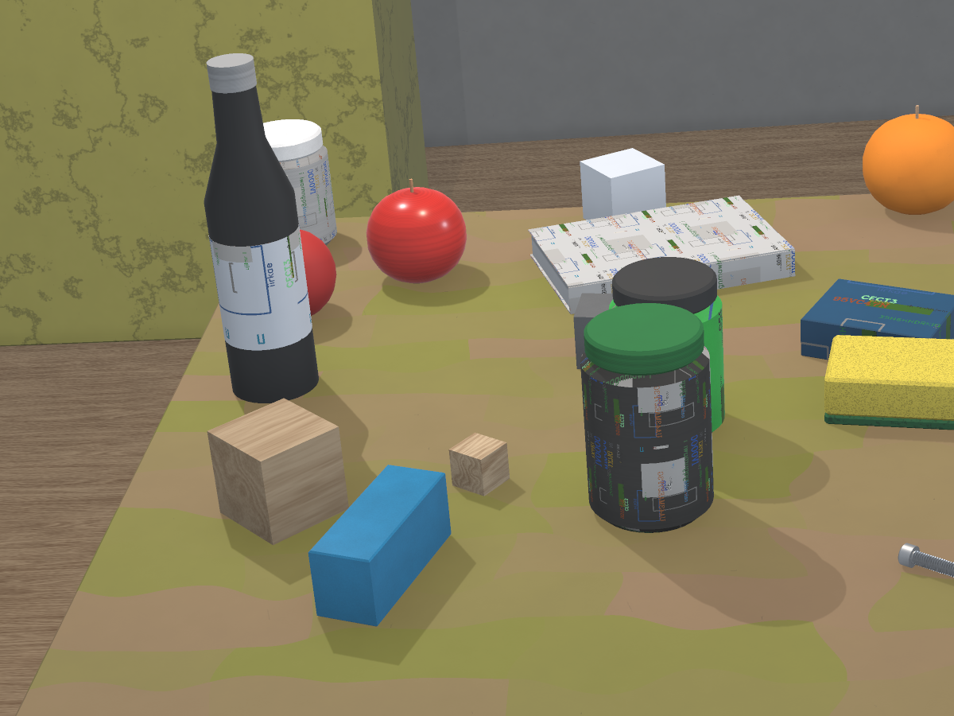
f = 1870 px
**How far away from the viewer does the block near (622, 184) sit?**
1.47m.

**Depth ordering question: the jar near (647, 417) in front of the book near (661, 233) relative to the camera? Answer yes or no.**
Yes.

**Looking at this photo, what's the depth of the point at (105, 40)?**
3.26m.

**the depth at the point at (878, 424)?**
1.17m.

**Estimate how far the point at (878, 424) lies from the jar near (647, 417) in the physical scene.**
0.20m.

